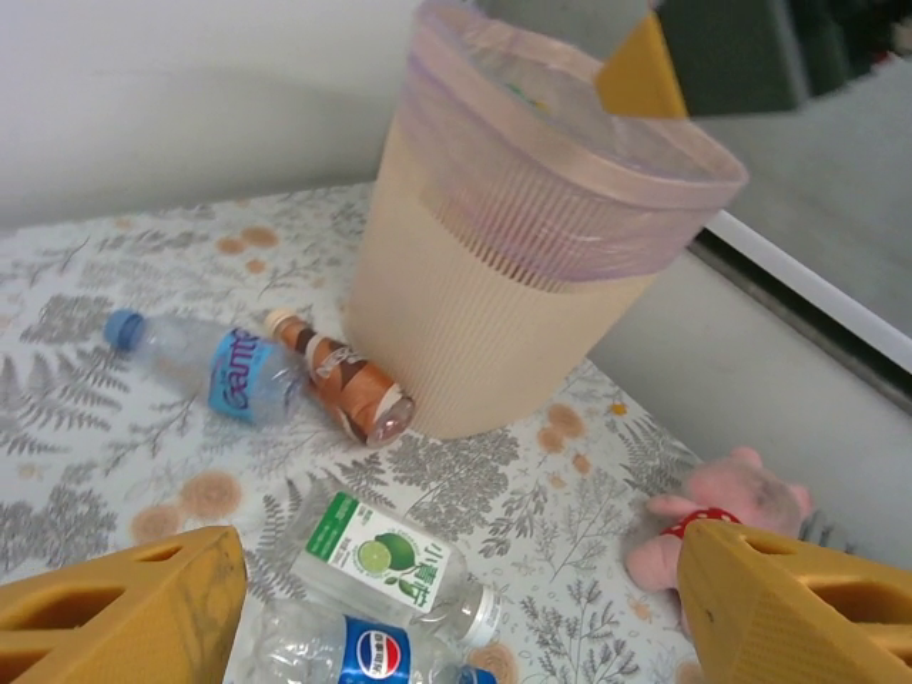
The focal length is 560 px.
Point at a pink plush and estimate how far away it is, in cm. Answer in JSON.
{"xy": [727, 508], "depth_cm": 51.6}
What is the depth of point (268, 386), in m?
0.424
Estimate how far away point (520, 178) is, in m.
0.345
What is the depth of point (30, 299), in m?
0.464
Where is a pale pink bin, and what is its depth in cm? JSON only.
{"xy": [527, 242], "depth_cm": 36.8}
